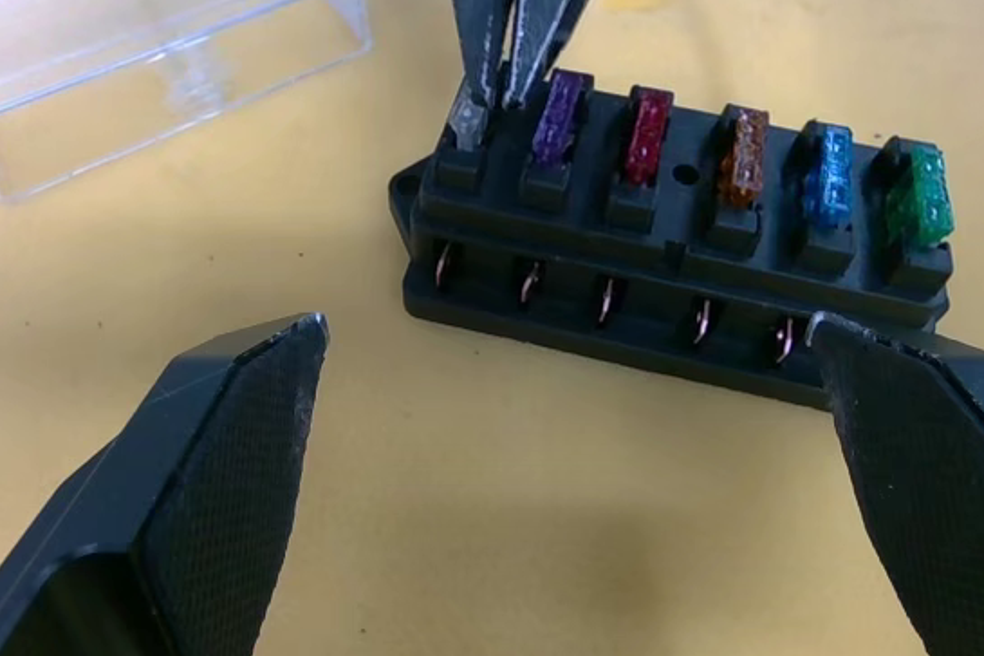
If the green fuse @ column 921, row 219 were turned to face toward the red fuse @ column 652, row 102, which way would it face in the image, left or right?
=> left
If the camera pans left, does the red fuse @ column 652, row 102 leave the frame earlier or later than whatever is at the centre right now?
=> earlier
